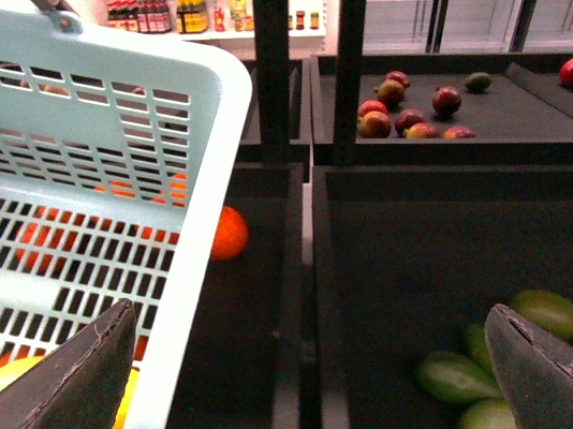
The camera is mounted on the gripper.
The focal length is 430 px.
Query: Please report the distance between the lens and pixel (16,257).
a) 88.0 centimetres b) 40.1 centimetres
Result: b
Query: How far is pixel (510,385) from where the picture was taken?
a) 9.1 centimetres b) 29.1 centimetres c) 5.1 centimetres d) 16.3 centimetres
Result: a
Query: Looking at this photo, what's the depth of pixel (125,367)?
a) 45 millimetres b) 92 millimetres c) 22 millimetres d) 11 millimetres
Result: b
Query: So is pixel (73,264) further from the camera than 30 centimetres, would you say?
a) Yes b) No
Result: a
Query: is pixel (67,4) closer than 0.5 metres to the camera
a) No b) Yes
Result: b
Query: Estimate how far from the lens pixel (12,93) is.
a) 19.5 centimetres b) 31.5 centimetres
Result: b
